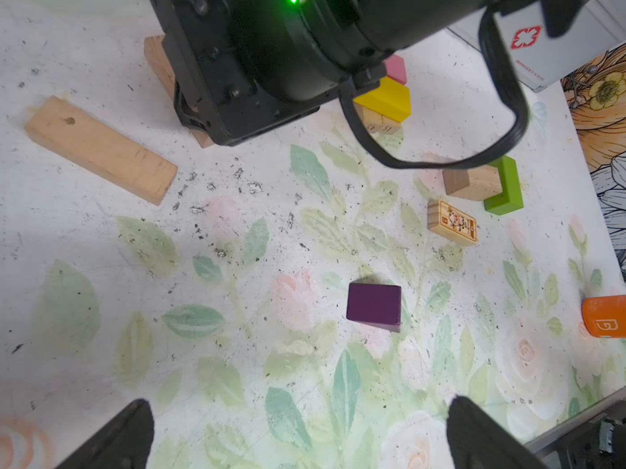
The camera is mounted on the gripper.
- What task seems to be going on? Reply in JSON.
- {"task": "handling toy blocks on a table with a robot arm"}
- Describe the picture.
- A black robot arm reaches over a floral-patterned surface scattered with plain wooden and coloured blocks.
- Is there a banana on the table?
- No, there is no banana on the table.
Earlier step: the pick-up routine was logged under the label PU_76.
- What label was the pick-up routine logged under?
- The pick-up routine was logged under PU_76.
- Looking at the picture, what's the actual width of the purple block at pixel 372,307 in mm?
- 43 millimeters
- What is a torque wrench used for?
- A torque wrench is used to tighten bolts or nuts to a set torque.
